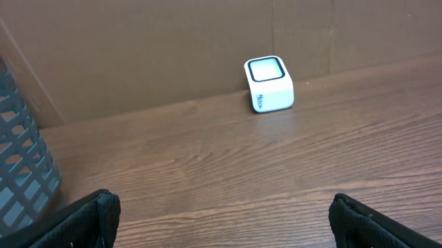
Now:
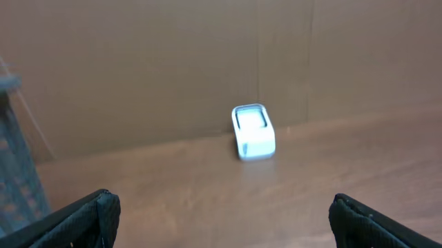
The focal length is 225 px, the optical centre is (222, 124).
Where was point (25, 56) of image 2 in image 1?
[21, 12]
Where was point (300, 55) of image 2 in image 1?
out of view
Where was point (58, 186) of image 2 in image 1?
[67, 146]
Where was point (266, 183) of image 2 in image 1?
[284, 135]
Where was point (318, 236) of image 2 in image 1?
[344, 184]
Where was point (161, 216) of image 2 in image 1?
[169, 170]
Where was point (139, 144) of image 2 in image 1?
[148, 106]
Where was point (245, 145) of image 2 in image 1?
[260, 95]
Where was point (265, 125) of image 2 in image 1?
[282, 76]
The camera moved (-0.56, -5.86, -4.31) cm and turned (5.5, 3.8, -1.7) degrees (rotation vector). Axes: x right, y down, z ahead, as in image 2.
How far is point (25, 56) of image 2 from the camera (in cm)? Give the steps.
In image 1: (21, 12)
Lens distortion: small
With the camera's turn undone = (21, 12) rotated by (-5.5, -3.8, 1.7) degrees = (6, 26)
Shift in y = 26 − 56 = -30 px
Pixels from centre = 26 − 124 = -98 px
Depth = (focal length × move down − pixels from centre × move ahead) ÷ shift = (225 × (-5.86) − (-98) × (-4.31)) ÷ (-30) = (-1318.5 − 422.38) ÷ (-30) = -1740.88 ÷ (-30) = 58.0 cm
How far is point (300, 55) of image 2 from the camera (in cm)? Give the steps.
In image 1: out of view, so can't triangulate
Depth by eye ≈ 60.3 cm
